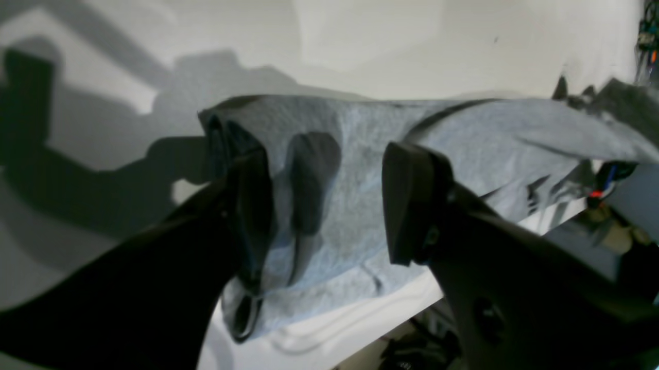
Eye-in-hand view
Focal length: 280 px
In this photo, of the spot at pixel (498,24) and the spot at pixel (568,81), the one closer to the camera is the spot at pixel (498,24).
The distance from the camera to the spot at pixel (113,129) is 11.7 cm.
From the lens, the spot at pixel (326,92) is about 16.9 cm away.
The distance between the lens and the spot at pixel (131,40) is 11.2 cm.
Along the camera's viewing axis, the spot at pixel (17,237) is 11.0 cm out.
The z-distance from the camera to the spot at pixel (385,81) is 19.8 cm.
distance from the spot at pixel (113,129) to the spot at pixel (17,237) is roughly 5.7 cm
